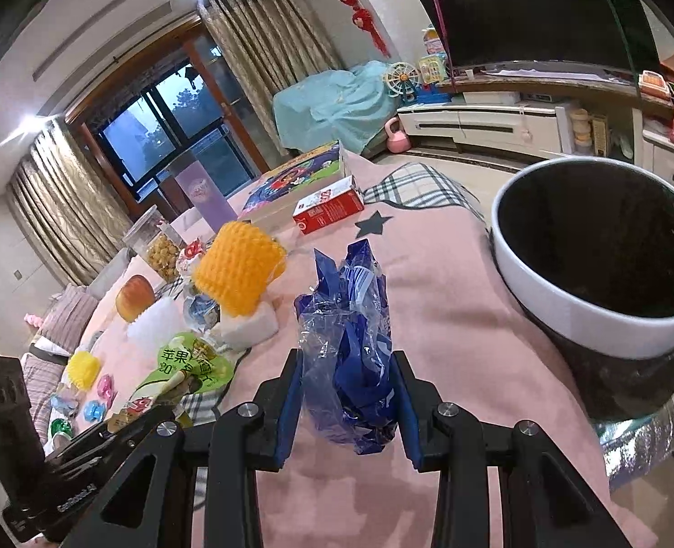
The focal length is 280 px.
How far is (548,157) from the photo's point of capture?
2.936 feet

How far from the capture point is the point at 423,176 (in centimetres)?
32.8

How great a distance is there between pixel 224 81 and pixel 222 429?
2.966 meters

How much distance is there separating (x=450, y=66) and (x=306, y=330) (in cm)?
158.9

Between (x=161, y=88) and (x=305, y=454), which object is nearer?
(x=305, y=454)

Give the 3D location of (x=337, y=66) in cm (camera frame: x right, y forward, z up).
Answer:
(-0.9, 222.5, 206.2)

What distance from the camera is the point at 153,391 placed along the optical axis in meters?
0.160

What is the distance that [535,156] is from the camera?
3.170 feet

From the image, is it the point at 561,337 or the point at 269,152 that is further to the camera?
the point at 269,152

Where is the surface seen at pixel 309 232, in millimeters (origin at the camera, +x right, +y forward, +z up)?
(-34, 347, 52)

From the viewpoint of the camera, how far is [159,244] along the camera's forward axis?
481mm

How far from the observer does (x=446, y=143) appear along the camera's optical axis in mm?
1507

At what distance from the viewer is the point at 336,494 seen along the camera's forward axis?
11.5 cm

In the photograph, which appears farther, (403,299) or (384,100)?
(384,100)

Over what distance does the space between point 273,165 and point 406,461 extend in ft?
9.425

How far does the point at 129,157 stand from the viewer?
285.4 cm

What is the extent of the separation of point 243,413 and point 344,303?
0.186 ft

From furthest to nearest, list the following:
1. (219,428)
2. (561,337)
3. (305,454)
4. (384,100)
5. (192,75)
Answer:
(192,75) → (384,100) → (305,454) → (561,337) → (219,428)

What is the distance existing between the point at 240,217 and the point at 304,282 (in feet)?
0.662

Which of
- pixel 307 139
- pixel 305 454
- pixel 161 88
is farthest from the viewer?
pixel 161 88

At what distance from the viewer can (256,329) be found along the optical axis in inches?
9.18

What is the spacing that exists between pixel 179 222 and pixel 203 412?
2013 mm

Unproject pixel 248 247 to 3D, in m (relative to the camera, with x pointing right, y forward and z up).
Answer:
(-0.076, 0.231, 0.023)
